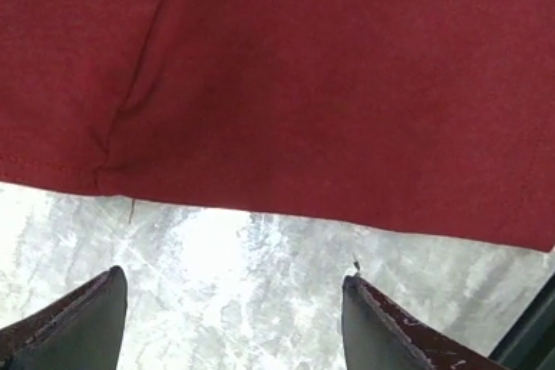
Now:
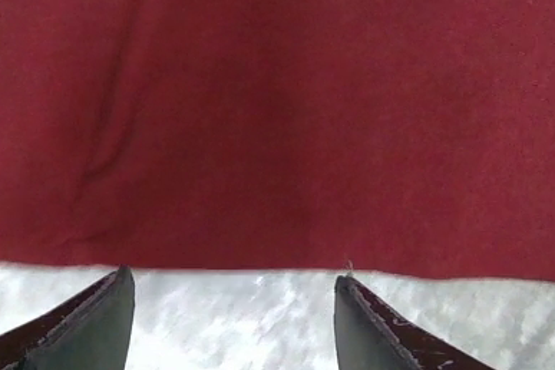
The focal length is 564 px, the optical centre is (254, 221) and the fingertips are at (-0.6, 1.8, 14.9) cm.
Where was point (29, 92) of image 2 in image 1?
[79, 41]
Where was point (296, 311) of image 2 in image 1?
[280, 252]
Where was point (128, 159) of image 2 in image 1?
[154, 104]
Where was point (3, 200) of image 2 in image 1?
[46, 130]
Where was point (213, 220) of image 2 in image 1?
[219, 164]
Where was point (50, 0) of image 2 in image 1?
out of view
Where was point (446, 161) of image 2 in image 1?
[410, 131]
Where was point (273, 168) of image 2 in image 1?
[271, 124]
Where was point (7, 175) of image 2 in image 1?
[52, 110]
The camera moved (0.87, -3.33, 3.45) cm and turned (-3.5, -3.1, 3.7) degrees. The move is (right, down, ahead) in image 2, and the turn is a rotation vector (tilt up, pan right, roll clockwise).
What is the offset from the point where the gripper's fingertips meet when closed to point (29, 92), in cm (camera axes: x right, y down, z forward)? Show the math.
Same point in image 1: (79, 41)
Lens distortion: small
With the camera's turn undone = (79, 41) rotated by (3.5, 3.1, -3.7) degrees = (96, 16)
Disparity in y = 16 − 92 = -76 px
Pixels from centre = 16 − 221 = -205 px
Depth = (focal length × move down − pixels from centre × move ahead) ÷ disparity = (564 × (-3.33) − (-205) × 3.45) ÷ (-76) = (-1878.12 − (-707.25)) ÷ (-76) = -1170.87 ÷ (-76) = 15.4 cm
Right of the camera = (x − centre x) × depth ÷ focal length = (29 − 254) × 15.4 ÷ 564 = -6.1 cm
Down from the camera = (y − centre y) × depth ÷ focal length = (92 − 221) × 15.4 ÷ 564 = -3.5 cm
Offset = (right, down, depth) − fingertips = (-6.1, -3.5, 15.4) − (-0.6, 1.8, 14.9) = (-5.5, -5.3, 0.5) cm
Is that point where the fingertips would close? no
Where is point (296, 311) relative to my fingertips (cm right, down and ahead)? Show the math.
Same point in image 1: (280, 252)
Lens distortion: small
With the camera's turn undone = (280, 252) rotated by (3.5, 3.1, -3.7) degrees = (311, 215)
Disparity in y = 215 − 311 = -96 px
Pixels from centre = 215 − 221 = -6 px
Depth = (focal length × move down − pixels from centre × move ahead) ÷ disparity = (564 × (-3.33) − (-6) × 3.45) ÷ (-96) = (-1878.12 − (-20.7)) ÷ (-96) = -1857.42 ÷ (-96) = 19.3 cm
Right of the camera = (x − centre x) × depth ÷ focal length = (296 − 254) × 19.3 ÷ 564 = 1.4 cm
Down from the camera = (y − centre y) × depth ÷ focal length = (311 − 221) × 19.3 ÷ 564 = 3.1 cm
Offset = (right, down, depth) − fingertips = (1.4, 3.1, 19.3) − (-0.6, 1.8, 14.9) = (2.0, 1.3, 4.4) cm
Is that point where the fingertips would close? no
